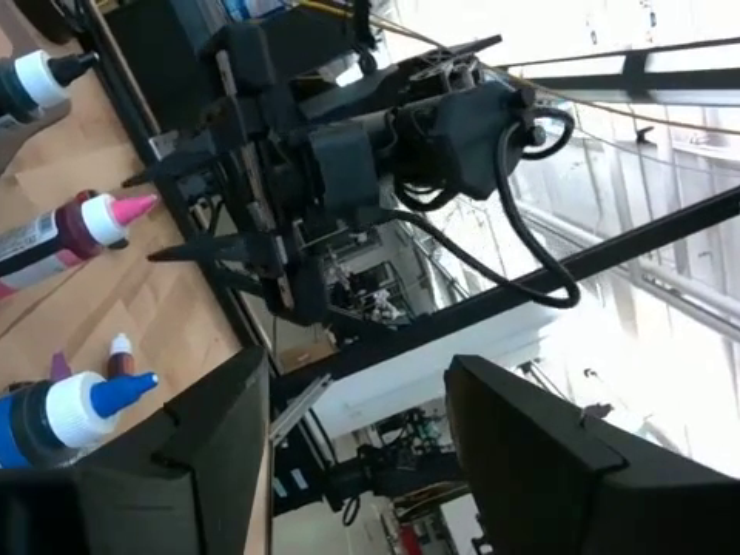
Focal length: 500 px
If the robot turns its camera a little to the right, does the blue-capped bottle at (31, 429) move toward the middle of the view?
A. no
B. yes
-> A
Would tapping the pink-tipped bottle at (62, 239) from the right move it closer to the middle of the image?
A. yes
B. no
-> B
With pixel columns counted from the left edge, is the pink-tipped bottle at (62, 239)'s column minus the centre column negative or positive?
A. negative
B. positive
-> A
